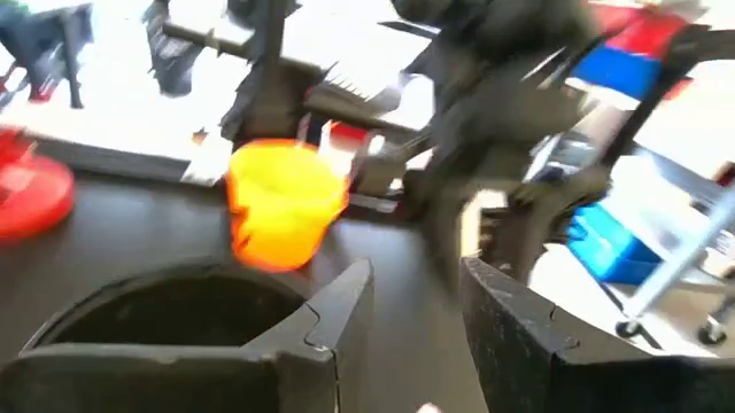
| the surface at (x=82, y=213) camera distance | 45.8cm. |
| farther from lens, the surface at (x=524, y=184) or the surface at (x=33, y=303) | The surface at (x=33, y=303). |
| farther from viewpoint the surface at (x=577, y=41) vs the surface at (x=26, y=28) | The surface at (x=26, y=28). |
